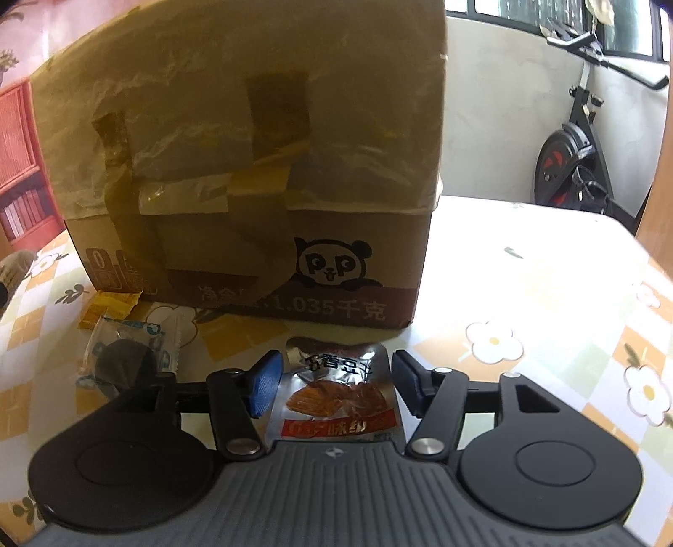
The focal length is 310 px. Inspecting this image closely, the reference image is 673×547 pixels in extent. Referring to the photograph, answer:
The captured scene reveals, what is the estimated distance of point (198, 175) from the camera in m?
0.151

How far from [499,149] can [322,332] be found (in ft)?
5.169

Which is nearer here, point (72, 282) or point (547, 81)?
point (72, 282)

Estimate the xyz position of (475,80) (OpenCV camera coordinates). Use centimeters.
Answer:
(67.0, -95.0, 116.2)

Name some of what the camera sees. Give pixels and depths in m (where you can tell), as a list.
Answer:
- silver spicy-snack packet (337,391): 0.129 m
- clear-wrapped dark round snack (122,362)
- panda-printed box (253,168): 0.141 m
- exercise bike (576,156): 0.839 m
- yellow packet (109,309): 0.208 m

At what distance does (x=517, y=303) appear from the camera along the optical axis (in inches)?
8.43

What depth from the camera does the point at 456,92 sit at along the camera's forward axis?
1.228 m

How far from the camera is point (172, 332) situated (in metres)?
0.180

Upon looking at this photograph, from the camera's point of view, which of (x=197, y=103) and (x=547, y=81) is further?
(x=547, y=81)

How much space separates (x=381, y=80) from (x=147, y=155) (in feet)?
0.437

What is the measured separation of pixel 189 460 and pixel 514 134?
1.709 metres

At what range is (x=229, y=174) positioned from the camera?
14.9cm

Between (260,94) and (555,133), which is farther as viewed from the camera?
(555,133)

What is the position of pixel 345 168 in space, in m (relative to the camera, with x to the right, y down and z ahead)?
(0.005, -0.052, 0.141)

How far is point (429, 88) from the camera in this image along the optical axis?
0.370ft

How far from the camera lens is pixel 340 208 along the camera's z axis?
0.496ft

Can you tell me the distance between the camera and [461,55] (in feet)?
3.632

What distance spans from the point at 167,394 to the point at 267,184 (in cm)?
9.4
